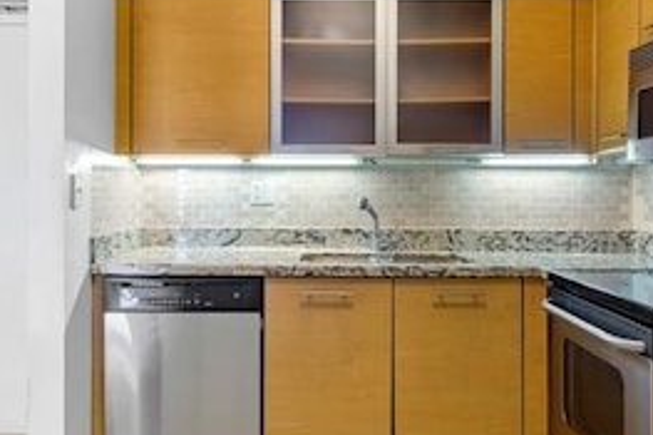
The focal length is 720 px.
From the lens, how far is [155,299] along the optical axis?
289cm

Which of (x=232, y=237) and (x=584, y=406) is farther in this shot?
(x=232, y=237)

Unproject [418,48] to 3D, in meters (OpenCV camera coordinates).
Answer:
(0.41, -0.77, 3.22)

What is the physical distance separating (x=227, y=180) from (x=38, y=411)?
54.0 inches

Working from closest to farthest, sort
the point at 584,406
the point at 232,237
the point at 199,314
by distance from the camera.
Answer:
1. the point at 584,406
2. the point at 199,314
3. the point at 232,237

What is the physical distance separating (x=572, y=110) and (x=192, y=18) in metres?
1.75

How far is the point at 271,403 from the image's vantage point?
2920 mm

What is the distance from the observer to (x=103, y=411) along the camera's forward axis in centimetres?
289

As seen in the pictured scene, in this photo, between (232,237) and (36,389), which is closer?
(36,389)

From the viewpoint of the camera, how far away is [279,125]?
319 cm

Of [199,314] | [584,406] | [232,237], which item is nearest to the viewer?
[584,406]

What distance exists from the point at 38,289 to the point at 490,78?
2082 millimetres

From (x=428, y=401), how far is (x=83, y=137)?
5.63 feet

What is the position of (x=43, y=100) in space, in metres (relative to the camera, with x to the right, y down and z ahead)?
(-1.00, -0.41, 2.49)

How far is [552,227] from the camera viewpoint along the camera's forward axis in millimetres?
3472

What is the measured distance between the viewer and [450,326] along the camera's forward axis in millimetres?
2928

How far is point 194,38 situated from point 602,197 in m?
2.06

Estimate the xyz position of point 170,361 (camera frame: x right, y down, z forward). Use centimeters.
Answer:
(-63, 58, 290)

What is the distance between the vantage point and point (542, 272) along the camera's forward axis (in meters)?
2.87

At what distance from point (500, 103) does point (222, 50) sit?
4.16ft

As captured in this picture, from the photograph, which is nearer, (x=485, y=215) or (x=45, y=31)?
(x=45, y=31)

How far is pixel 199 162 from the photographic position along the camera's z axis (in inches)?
133

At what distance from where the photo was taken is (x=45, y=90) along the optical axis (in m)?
2.49
